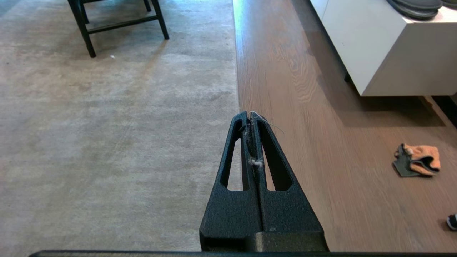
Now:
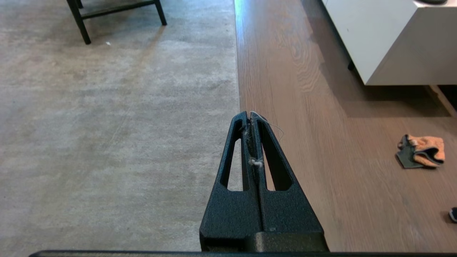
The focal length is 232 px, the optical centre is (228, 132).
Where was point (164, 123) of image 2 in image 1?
[166, 133]
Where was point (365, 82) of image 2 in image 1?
[361, 93]
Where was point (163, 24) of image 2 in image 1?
[166, 38]
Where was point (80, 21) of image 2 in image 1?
[86, 36]
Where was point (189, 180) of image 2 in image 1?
[190, 189]
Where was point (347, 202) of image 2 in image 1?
[345, 211]
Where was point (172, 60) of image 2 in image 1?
[174, 72]
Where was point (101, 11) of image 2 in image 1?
[107, 26]
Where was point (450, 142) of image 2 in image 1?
[445, 151]
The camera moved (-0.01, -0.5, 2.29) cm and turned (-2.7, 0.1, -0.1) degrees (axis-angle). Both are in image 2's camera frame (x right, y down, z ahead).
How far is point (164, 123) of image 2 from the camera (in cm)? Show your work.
Match in image 1: (166, 133)
Lens distortion: small
Corrected for the turn = (166, 133) rotated by (2.7, -0.1, 0.1) degrees = (166, 122)
Disparity in x = 166 − 164 = 2 px, too small to triangulate
Depth ≈ 88.7 cm
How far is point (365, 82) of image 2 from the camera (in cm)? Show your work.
Match in image 1: (361, 93)
Lens distortion: small
Corrected for the turn = (361, 93) rotated by (2.7, -0.1, 0.1) degrees = (362, 82)
Disparity in x = 362 − 365 = -3 px, too small to triangulate
Depth ≈ 86.9 cm
